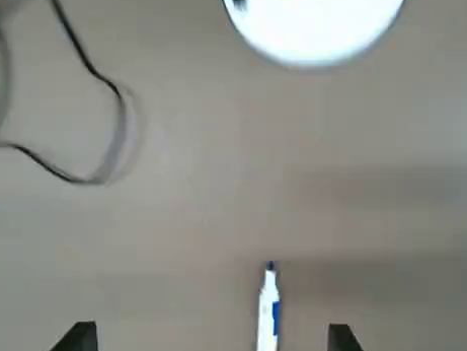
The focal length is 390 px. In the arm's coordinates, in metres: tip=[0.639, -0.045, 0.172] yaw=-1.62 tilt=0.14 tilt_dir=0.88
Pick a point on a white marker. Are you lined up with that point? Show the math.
White marker: at (268, 297)
Going straight down, the gripper lands at: (252, 252)
Error right in the image ≈ 0.014 m
Error up in the image ≈ -0.036 m
Image right, in the arm's axes = (cos(yaw), sin(yaw)) = (cos(-1.62), sin(-1.62)) = (-0.049, -0.999)
Image up, in the arm's axes = (-sin(yaw), cos(yaw)) = (0.999, -0.049)
Move = error right × image right + error up × image up = 0.014 × (-0.049, -0.999) + (-0.036) × (0.999, -0.049) = (-0.037, -0.012) m
New position = tip + move = (0.639, -0.045) + (-0.037, -0.012) = (0.602, -0.057) m
Length of the move = √((-0.037)² + (-0.012)²) = 0.039 m
Lined up (within 0.02 m)? 0.039 ≥ 0.02, so no
